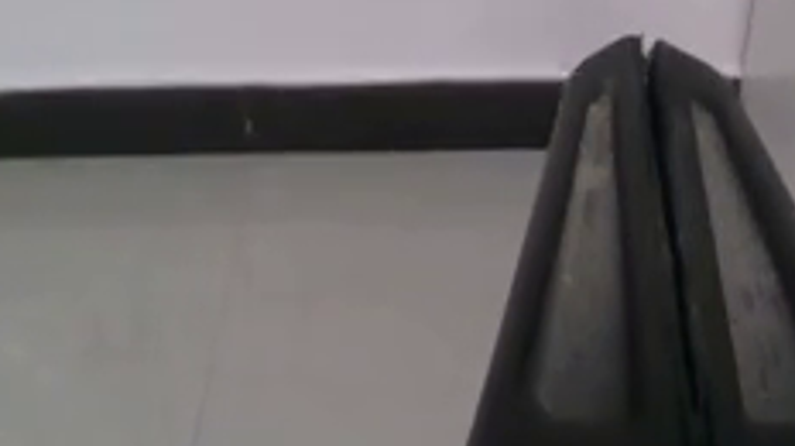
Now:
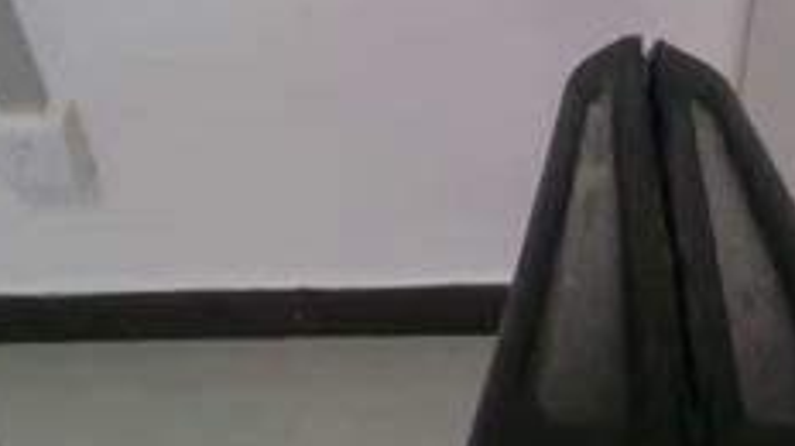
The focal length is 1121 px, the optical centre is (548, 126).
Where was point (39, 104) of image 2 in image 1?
out of view
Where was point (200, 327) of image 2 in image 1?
[133, 139]
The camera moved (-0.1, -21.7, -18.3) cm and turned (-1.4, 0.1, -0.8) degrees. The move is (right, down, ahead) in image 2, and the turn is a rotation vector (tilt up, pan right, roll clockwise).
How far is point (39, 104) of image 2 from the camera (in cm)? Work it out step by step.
In image 1: out of view, so can't triangulate
Depth ≈ 92.1 cm
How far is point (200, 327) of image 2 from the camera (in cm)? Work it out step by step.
In image 1: (133, 139)
Lens distortion: small
With the camera's turn undone = (133, 139) rotated by (1.4, -0.1, 0.8) degrees = (131, 106)
Parallax in y = 106 - 327 = -221 px
Pixels from centre = 106 - 126 = -20 px
Depth = (focal length × move down - pixels from centre × move ahead) / parallax = (1121 × (-21.7) - (-20) × (-18.3)) / (-221) = (-24325.7 - 366) / (-221) = -24691.7 / (-221) = 111.7 cm
